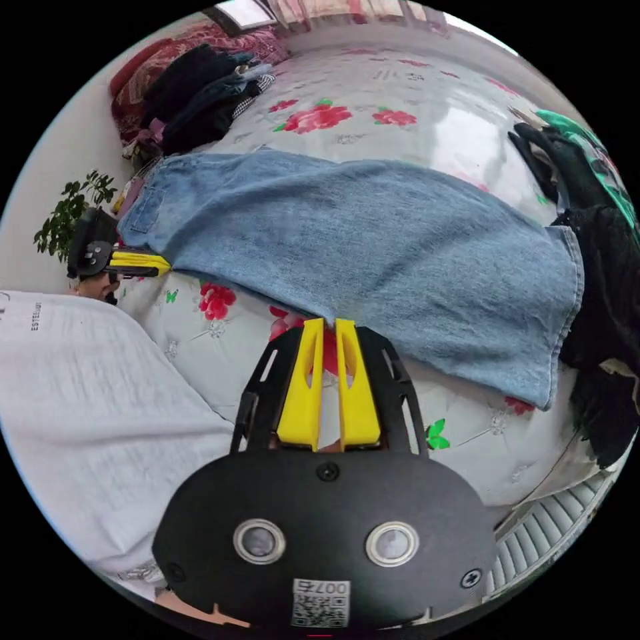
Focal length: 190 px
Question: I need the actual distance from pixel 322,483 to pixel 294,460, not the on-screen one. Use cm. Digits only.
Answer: 1.1

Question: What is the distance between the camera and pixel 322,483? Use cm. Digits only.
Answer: 4.2

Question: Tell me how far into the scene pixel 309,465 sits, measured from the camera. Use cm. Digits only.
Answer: 4.6

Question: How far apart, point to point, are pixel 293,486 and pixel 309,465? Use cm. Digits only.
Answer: 0.8

